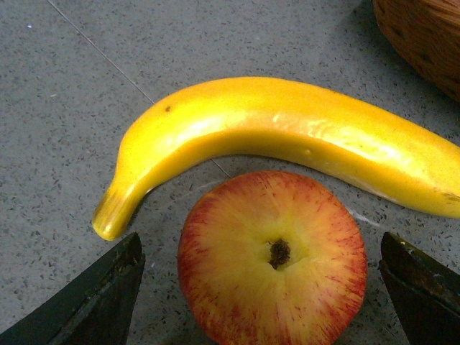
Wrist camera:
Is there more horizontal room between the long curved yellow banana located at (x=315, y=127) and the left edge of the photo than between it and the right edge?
yes
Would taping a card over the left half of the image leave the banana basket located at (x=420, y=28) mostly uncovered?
yes
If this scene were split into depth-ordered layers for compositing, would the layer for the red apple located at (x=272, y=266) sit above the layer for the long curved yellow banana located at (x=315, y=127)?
yes
